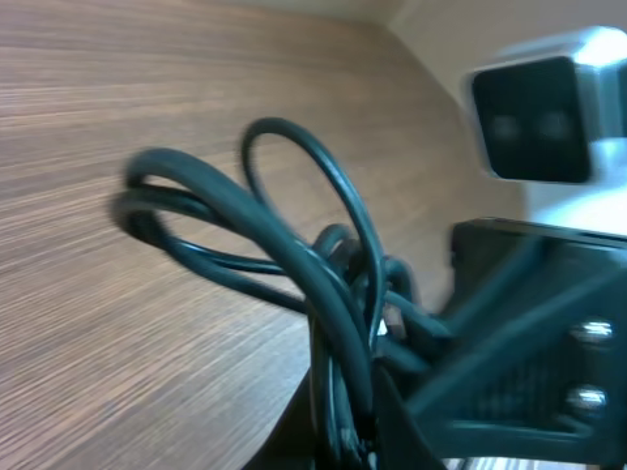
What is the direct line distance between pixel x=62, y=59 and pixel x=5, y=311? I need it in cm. 23.0 centimeters
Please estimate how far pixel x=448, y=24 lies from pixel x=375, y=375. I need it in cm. 92.1 centimeters
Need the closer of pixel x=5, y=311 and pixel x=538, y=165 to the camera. Pixel x=538, y=165
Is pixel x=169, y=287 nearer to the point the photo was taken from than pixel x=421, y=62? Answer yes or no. Yes
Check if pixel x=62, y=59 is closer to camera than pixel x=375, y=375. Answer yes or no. No
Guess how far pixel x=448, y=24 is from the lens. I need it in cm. 83.7 centimeters
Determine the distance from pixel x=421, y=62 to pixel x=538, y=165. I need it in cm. 85.3 centimeters
